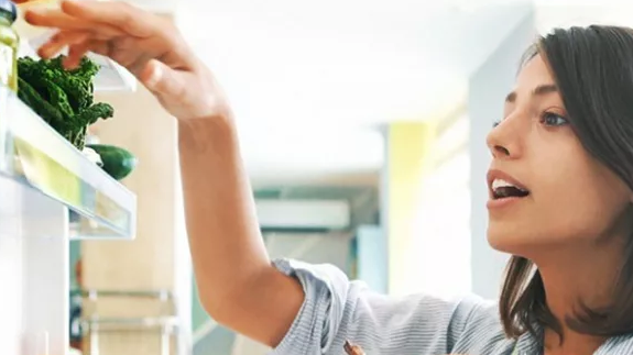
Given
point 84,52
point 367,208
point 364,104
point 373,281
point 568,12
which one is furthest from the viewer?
point 367,208

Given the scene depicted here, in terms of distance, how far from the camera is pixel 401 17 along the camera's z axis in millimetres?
3268

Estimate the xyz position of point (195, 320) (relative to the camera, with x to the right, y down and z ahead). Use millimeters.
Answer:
(-921, 1090, 7349)

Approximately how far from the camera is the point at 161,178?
3252 millimetres

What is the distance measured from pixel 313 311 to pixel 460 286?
4312mm

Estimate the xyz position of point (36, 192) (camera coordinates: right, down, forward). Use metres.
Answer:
(-0.17, 0.01, 0.58)

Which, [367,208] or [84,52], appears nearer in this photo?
[84,52]

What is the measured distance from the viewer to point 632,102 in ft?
2.90

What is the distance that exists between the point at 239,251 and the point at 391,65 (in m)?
3.00

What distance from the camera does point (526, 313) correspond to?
39.7 inches

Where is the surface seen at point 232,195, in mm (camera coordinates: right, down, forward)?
(-88, 19, 1013)

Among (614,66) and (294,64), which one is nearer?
(614,66)

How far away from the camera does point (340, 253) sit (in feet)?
24.8

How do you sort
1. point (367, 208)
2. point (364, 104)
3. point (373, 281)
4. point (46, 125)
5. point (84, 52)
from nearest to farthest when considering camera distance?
point (46, 125), point (84, 52), point (364, 104), point (373, 281), point (367, 208)

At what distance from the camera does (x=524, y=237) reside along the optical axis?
2.90ft

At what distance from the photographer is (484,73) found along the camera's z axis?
3.89m

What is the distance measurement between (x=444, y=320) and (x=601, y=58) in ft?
1.18

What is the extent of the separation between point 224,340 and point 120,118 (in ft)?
14.0

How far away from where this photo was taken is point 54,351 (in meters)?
1.09

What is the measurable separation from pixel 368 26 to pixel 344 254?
431 cm

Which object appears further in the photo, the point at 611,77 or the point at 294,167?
the point at 294,167

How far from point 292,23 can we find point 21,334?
7.85 ft

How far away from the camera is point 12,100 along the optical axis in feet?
1.68
